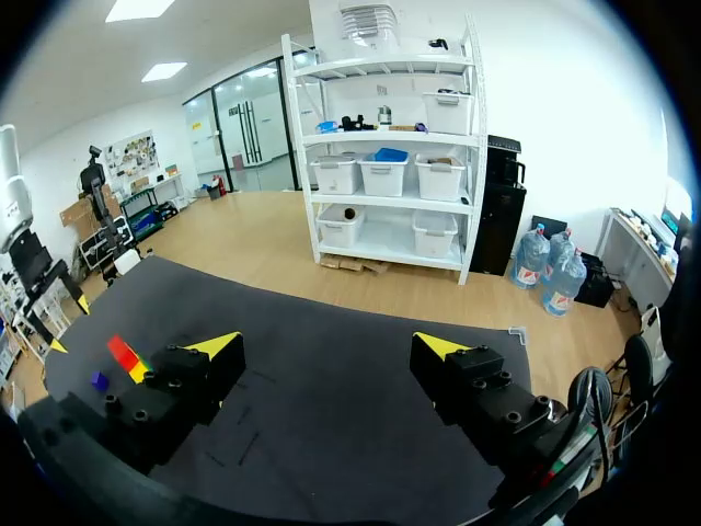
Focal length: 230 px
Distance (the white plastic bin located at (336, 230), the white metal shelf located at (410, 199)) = 57.4 centimeters
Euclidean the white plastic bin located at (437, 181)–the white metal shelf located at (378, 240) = 67.0 centimeters
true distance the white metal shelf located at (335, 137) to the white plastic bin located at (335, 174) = 24.4 centimeters
